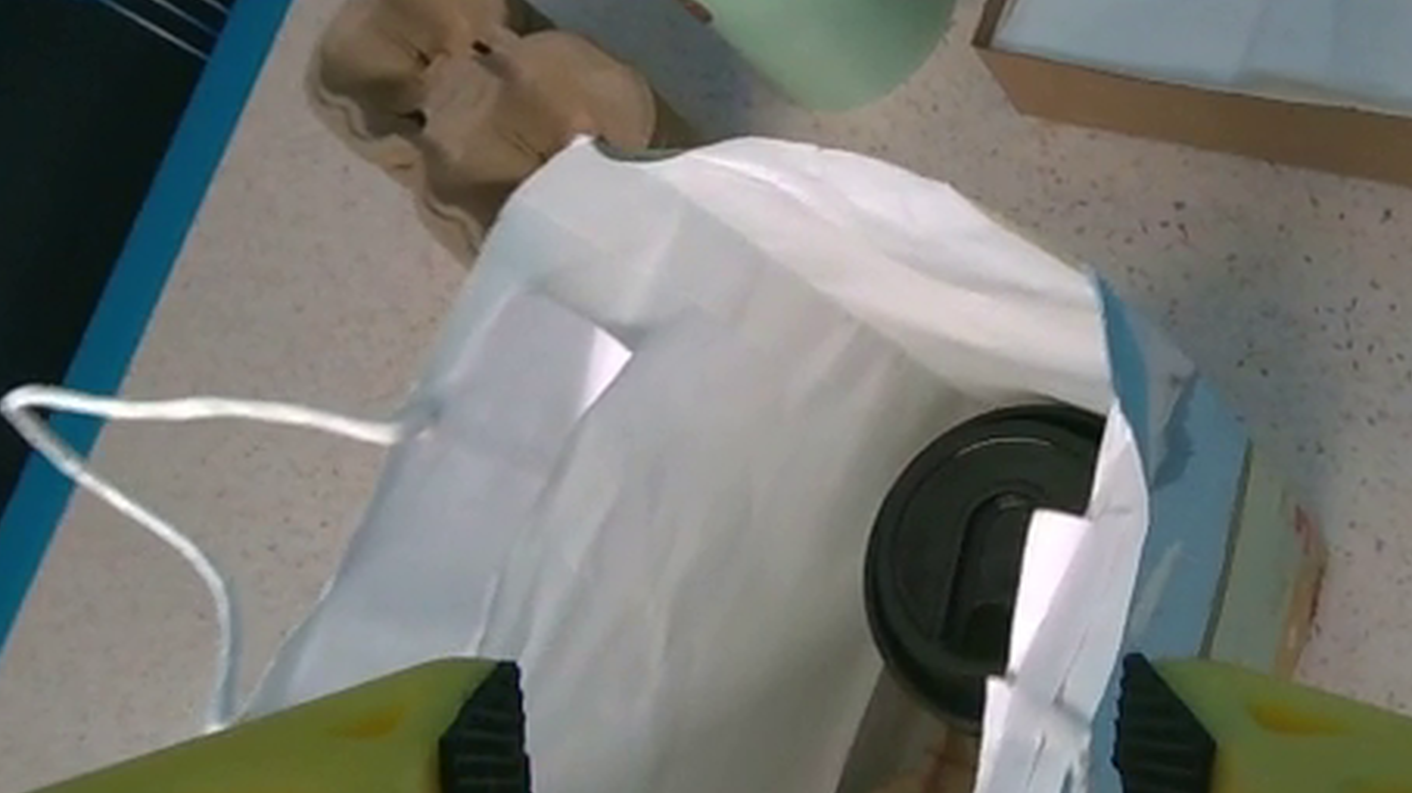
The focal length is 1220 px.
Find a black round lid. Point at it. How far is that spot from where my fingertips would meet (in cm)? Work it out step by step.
Where the fingertips would meet: at (818, 716), depth ≈ 9.3 cm
Black round lid: at (943, 555), depth ≈ 32.0 cm
Ahead = object depth - fingertip depth = 32.0 - 9.3 = 22.7 cm
Right of the fingertips ≈ 3.6 cm
Down from the fingertips ≈ 4.2 cm
Distance = sqrt(ahead^2 + right^2 + down^2) = sqrt(22.7^2 + 3.6^2 + 4.2^2) = 23.4 cm
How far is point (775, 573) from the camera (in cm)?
35.0
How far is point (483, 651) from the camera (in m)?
0.27
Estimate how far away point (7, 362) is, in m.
0.76
